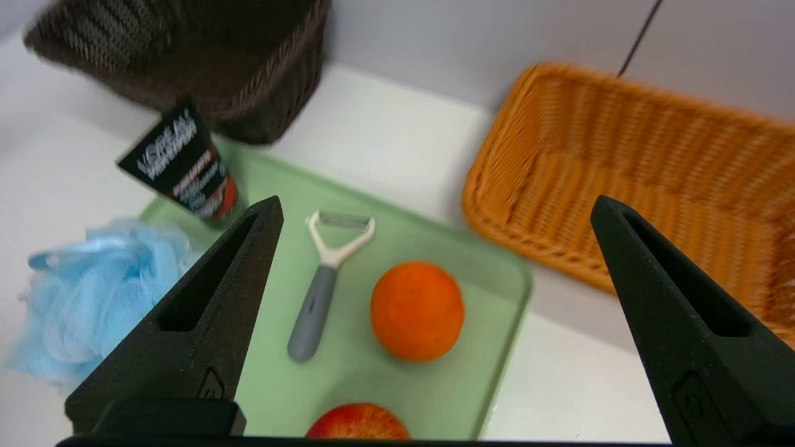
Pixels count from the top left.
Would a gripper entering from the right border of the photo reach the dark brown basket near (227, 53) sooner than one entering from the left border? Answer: no
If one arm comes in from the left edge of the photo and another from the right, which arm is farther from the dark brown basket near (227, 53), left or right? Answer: right
